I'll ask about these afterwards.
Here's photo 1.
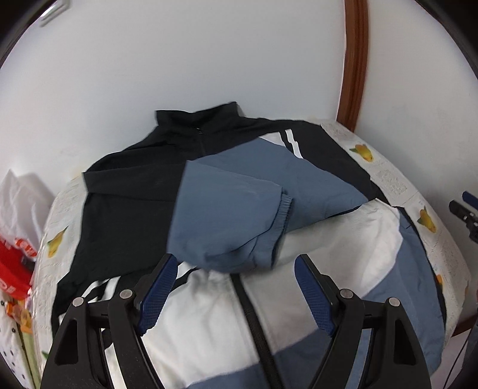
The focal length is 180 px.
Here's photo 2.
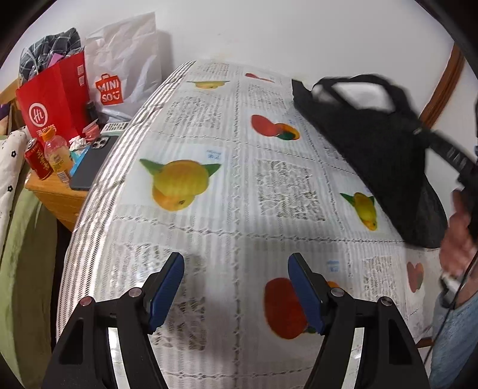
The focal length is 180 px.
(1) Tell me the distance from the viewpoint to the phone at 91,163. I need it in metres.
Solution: approximately 0.268 m
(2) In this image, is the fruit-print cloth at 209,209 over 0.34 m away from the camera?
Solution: no
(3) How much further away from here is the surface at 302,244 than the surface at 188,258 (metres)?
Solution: approximately 0.025 m
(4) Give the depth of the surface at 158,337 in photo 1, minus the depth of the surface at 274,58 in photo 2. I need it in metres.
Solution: -0.242 m
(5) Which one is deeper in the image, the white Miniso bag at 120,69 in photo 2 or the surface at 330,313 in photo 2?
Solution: the white Miniso bag at 120,69 in photo 2
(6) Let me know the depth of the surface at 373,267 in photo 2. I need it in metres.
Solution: approximately 0.151 m
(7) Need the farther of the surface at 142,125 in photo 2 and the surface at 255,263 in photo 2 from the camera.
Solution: the surface at 142,125 in photo 2
